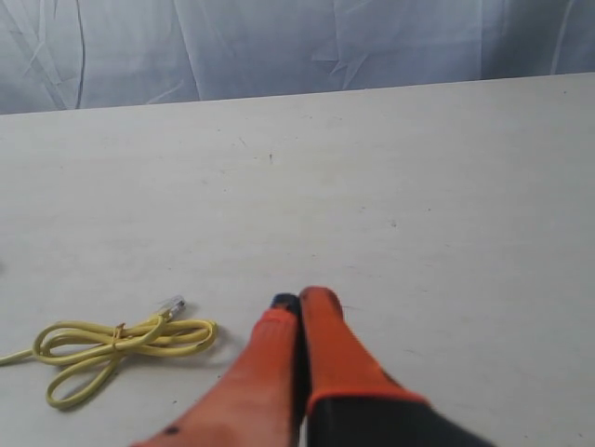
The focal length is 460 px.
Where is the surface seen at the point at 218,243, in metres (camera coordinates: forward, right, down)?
(0.411, -0.069, 0.034)

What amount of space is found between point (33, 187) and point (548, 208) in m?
0.531

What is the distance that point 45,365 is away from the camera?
1.056 feet

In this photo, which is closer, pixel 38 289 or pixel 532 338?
pixel 532 338

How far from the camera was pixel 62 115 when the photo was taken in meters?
0.677

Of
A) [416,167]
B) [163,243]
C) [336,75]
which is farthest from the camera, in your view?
[336,75]

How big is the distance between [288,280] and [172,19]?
21.22 inches

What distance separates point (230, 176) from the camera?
50.0 cm

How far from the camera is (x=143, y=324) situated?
0.321 meters

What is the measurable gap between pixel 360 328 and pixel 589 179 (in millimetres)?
280

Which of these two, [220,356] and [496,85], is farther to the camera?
[496,85]

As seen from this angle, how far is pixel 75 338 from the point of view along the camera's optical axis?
31.8 cm

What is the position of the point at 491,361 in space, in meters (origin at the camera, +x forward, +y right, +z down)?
(0.293, 0.124, 0.099)

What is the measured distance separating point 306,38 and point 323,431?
0.727 meters

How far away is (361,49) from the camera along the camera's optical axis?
28.89 inches

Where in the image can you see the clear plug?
(173,304)

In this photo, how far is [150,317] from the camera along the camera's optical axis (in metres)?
0.324

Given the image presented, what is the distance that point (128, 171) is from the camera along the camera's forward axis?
0.529 metres
